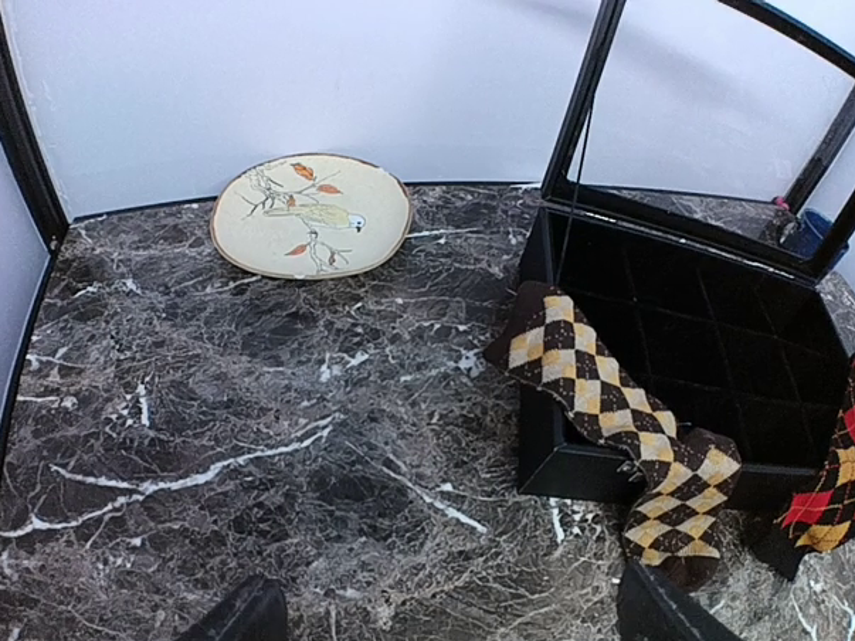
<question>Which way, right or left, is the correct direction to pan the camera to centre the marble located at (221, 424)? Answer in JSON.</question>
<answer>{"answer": "left"}</answer>
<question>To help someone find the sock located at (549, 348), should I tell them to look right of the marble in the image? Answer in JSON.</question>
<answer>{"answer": "yes"}</answer>
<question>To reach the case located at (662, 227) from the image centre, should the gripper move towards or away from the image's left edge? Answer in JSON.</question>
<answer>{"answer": "away from"}</answer>
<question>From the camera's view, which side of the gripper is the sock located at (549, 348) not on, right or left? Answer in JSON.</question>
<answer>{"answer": "left"}</answer>
